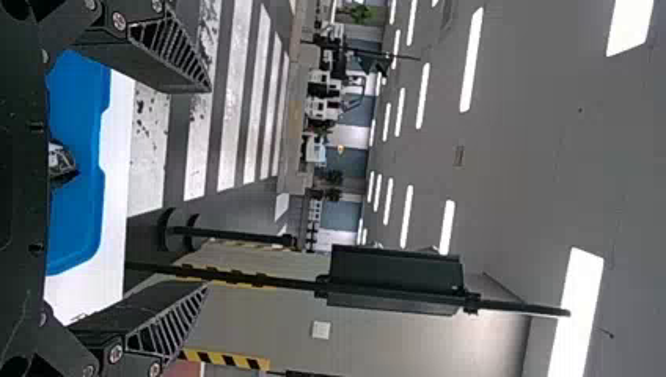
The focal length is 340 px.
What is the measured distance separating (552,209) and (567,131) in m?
0.56

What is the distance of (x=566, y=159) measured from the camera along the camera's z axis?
233.3cm

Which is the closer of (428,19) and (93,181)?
(93,181)

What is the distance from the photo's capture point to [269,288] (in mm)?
2499

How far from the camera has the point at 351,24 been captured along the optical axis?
11.87 metres

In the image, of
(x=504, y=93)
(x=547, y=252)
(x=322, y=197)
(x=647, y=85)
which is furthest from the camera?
(x=322, y=197)

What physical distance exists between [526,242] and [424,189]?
3.22 meters

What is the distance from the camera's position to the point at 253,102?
4312 millimetres

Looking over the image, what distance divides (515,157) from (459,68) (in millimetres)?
2411

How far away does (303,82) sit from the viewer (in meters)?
7.19

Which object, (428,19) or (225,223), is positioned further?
(428,19)

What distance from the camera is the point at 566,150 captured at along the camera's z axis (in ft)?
7.70

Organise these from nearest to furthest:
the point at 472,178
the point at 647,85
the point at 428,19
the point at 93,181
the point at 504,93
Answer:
the point at 93,181
the point at 647,85
the point at 504,93
the point at 472,178
the point at 428,19

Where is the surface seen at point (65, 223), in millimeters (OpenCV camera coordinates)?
(-354, 48, 444)

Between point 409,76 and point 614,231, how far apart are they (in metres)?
6.91

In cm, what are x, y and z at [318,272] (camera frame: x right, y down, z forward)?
(-12.4, 68.9, 274.4)

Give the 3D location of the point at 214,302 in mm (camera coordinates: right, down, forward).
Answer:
(-881, 854, 2509)

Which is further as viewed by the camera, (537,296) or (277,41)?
(277,41)

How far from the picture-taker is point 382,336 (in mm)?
2519

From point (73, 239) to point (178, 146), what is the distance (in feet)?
7.10

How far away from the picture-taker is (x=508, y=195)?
10.075ft

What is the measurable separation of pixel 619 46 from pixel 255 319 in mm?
2949

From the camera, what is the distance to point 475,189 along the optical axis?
3.82 m
